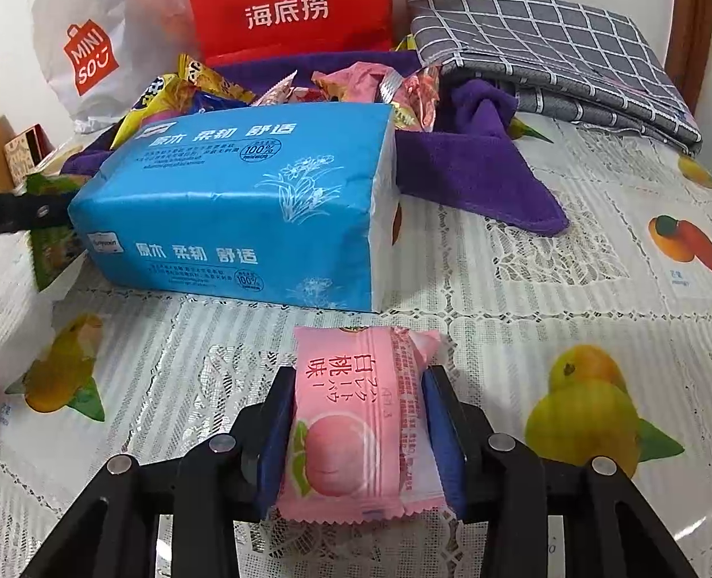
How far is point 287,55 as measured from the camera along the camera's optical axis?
331 mm

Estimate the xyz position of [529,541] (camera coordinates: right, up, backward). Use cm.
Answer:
(3.1, -4.5, -4.5)

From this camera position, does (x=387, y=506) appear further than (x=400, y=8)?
No

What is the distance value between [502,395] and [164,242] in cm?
14.8

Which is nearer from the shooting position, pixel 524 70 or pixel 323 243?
pixel 323 243

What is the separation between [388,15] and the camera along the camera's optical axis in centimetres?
29.3

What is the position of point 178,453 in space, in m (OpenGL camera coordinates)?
(-0.066, -0.061, -0.110)

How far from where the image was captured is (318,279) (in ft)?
0.44

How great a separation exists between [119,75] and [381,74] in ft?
1.18

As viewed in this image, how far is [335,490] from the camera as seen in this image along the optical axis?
8.7 centimetres

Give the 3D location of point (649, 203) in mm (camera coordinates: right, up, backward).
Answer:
(216, 62, -188)

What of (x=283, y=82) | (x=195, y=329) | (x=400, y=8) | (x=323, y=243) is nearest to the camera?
(x=323, y=243)

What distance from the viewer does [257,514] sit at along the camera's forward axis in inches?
2.53

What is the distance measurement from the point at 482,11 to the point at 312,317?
0.43 metres

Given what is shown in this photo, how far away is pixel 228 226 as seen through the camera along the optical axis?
0.401 feet

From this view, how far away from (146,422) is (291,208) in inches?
4.04

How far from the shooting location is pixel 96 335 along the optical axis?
147 millimetres

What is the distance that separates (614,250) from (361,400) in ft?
0.54

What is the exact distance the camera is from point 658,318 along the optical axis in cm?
13.0

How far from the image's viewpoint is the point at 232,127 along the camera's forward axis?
0.14 m

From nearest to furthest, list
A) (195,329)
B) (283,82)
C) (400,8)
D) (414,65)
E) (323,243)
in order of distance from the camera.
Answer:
1. (323,243)
2. (195,329)
3. (283,82)
4. (414,65)
5. (400,8)

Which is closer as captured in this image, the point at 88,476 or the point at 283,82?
the point at 88,476

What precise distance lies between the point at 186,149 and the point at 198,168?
0.02 meters
